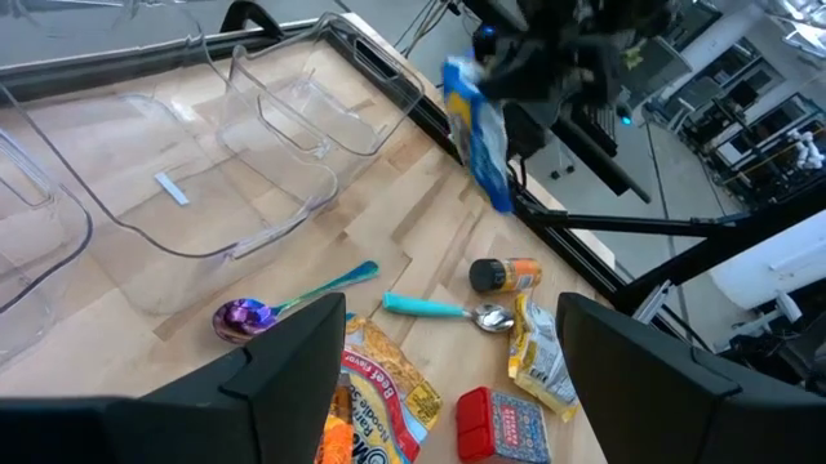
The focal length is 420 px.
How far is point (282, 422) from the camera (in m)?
0.068
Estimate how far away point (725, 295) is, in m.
3.649
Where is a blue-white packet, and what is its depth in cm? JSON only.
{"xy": [474, 115], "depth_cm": 37.4}
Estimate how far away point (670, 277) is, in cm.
70.8
